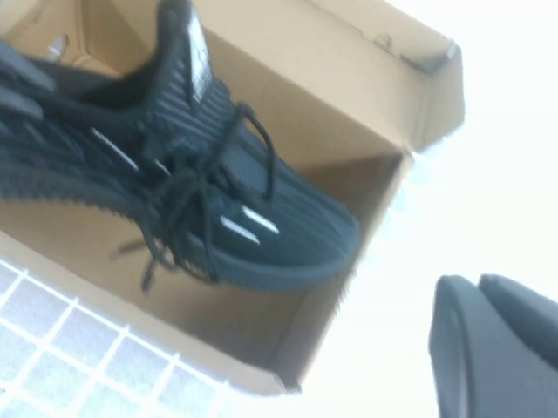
| camera-to-box @ [366, 52] distance | 0.530 m |
| the surface at [20, 217] camera range | 0.451 m |
| the surface at [131, 15] distance from viewpoint | 0.440 m |
| closer to camera (the surface at [193, 262] vs the surface at [296, 353]) | the surface at [193, 262] |
| nearer of the surface at [473, 360] and the shoe @ [219, 200] | the surface at [473, 360] |
| viewer distance to the surface at [331, 228] | 0.304 m |
| depth to the surface at [189, 360] | 0.443 m |
| Euclidean distance the box @ [366, 52] to the shoe @ [219, 200] | 0.329 m |
